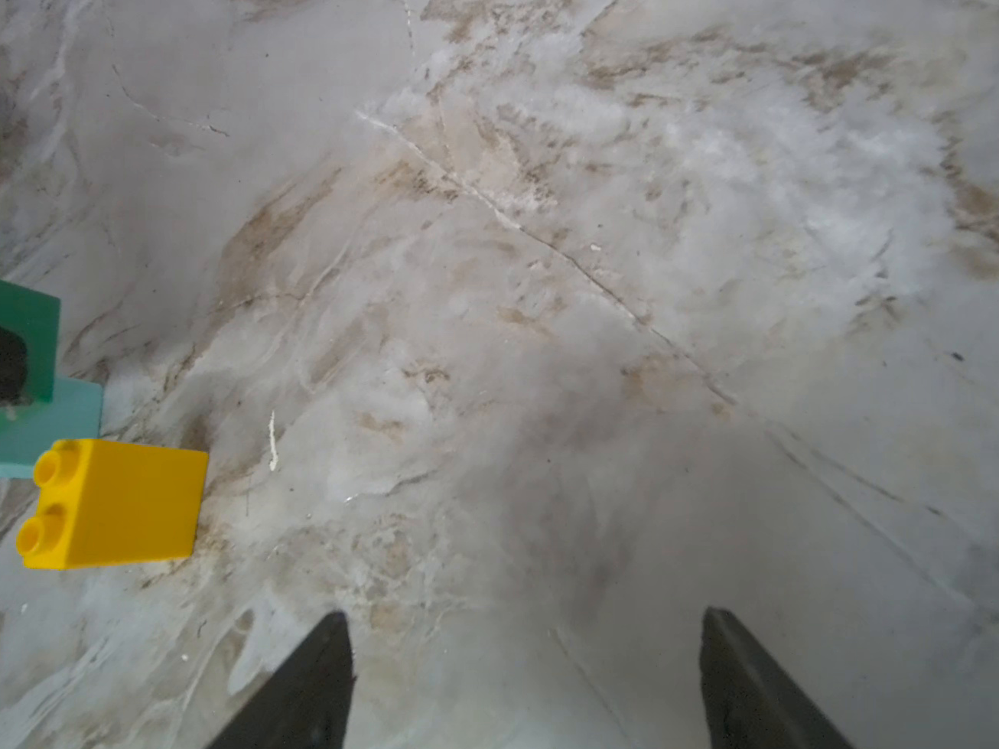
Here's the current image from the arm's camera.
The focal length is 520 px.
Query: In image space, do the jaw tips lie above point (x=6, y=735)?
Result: Yes.
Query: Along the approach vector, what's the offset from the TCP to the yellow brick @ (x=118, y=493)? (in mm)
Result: Along the gripper's pointing direction, the yellow brick @ (x=118, y=493) lies ahead of the fingertips by 49 mm.
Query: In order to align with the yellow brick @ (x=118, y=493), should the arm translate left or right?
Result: Relative to my fingers, the yellow brick @ (x=118, y=493) is on my left.
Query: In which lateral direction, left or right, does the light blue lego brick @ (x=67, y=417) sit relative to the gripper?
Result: With respect to the fingers, the light blue lego brick @ (x=67, y=417) is located on the left.
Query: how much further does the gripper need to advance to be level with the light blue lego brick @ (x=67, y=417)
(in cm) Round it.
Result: The along-axis distance from the fingertips to the light blue lego brick @ (x=67, y=417) works out to 9 cm.
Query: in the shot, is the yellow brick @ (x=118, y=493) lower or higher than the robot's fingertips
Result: The yellow brick @ (x=118, y=493) is higher in the shot.
